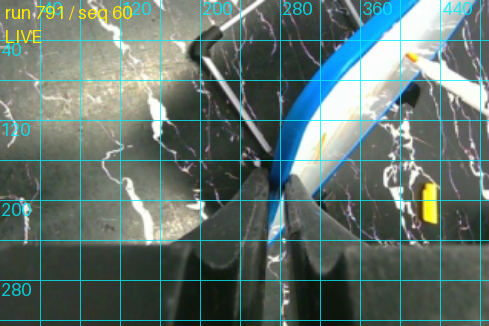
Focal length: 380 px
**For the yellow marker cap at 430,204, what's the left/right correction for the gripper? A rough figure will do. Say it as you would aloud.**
Right by sixteen centimetres

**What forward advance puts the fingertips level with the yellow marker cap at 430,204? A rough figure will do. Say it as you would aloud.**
Twelve centimetres

